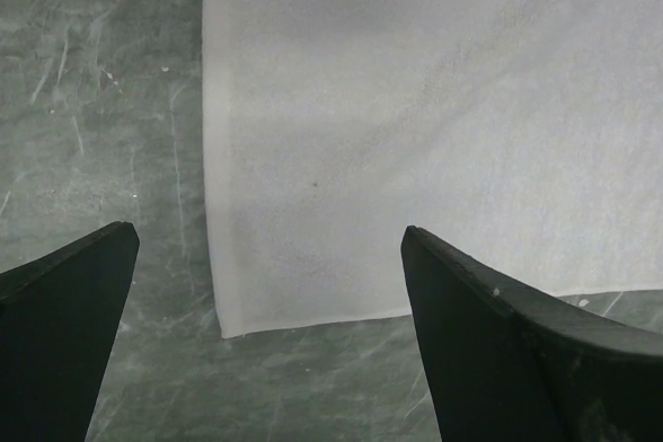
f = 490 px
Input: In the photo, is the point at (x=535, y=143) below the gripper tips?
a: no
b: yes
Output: a
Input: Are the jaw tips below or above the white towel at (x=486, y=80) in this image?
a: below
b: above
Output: a
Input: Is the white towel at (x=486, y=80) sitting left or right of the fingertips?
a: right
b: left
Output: a
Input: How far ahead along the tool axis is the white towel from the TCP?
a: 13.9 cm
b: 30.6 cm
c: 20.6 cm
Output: a
